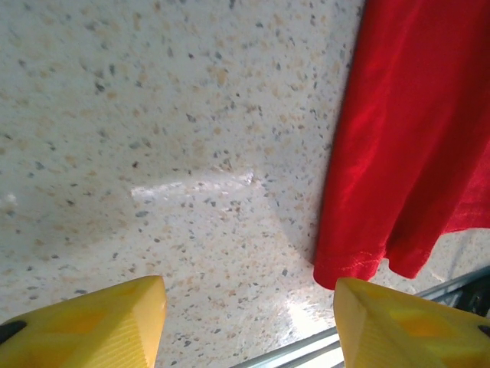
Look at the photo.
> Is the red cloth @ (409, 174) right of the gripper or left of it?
Right.
